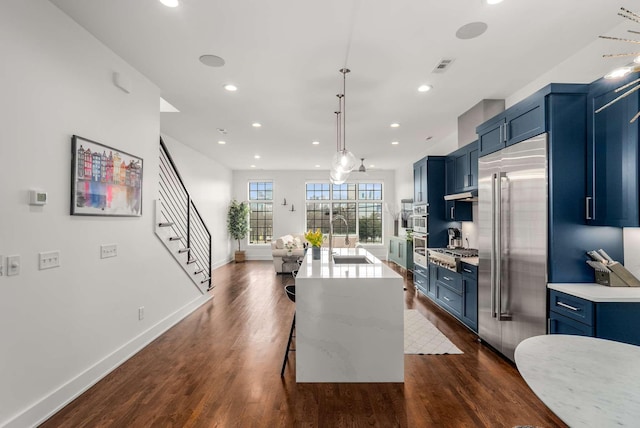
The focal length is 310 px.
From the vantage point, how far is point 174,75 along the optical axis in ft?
11.5

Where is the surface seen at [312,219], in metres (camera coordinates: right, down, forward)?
(-0.26, 0.19, 10.60)

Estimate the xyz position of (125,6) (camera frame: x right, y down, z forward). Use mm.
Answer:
(-1485, -1585, 2377)

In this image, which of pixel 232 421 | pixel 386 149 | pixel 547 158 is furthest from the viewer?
pixel 386 149

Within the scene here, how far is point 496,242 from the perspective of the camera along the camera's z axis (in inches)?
126

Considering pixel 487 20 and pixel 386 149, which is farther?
pixel 386 149

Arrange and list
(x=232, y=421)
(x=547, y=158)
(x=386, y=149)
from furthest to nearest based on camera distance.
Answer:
(x=386, y=149) → (x=547, y=158) → (x=232, y=421)

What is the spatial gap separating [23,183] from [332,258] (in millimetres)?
2805

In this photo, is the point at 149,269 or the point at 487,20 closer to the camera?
the point at 487,20

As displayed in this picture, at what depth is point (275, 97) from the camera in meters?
4.16

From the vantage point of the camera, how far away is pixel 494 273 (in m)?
3.22

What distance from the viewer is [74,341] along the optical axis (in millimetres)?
2539

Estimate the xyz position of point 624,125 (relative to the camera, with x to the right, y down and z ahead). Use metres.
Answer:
(2.24, -0.65, 2.29)

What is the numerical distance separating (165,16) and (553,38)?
131 inches

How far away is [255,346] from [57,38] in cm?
331

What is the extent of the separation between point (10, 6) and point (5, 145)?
916mm

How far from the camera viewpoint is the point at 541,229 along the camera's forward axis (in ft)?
8.81

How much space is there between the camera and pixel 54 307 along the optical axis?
2365 millimetres

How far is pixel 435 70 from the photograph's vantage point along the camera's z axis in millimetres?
3379

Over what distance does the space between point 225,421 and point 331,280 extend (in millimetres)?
1273

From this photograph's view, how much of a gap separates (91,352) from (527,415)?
11.6 ft

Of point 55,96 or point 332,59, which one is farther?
point 332,59

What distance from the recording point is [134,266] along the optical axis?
337cm
